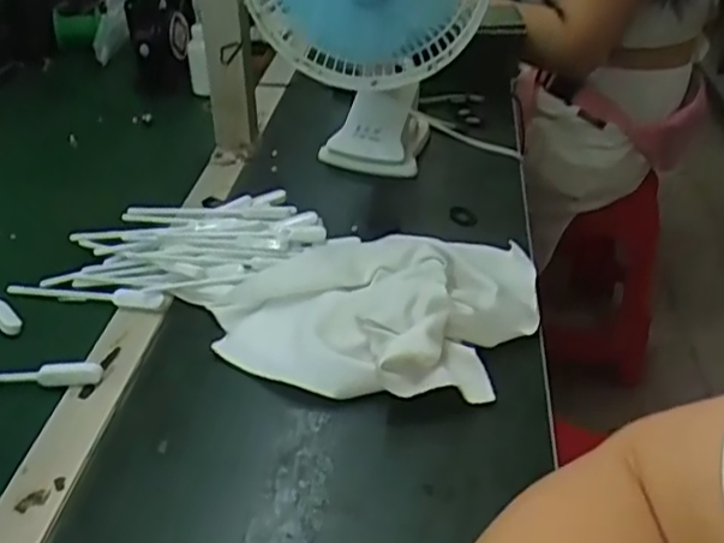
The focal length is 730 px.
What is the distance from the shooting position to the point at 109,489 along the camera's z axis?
1.463 ft

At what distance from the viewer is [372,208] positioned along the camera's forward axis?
0.784 metres

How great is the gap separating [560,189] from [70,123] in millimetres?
754

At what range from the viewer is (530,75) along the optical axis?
3.747ft

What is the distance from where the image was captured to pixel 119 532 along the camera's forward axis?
1.376ft

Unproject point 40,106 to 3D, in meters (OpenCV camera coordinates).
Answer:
(-0.406, -0.208, 0.918)

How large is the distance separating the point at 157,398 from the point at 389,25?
402 mm

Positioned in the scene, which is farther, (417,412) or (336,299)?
(336,299)

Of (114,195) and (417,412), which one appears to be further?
(114,195)

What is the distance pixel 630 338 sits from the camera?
162.9 cm

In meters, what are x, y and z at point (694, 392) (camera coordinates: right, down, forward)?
(0.858, 0.311, 1.879)

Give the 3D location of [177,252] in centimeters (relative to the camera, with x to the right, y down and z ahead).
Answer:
(-15.6, -1.6, 61.3)

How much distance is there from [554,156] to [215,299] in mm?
721

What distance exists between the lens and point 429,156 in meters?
0.790

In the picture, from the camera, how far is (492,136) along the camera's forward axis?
2.630 ft

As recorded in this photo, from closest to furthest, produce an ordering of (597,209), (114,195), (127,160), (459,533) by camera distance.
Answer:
(459,533) → (114,195) → (127,160) → (597,209)

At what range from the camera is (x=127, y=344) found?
558mm

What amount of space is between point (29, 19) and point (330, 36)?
0.532m

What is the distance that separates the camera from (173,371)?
53.2 centimetres

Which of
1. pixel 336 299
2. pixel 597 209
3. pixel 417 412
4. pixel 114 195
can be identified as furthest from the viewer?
pixel 597 209

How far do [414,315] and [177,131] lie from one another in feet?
1.569

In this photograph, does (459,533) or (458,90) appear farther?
(458,90)

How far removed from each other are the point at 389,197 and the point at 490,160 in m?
0.115
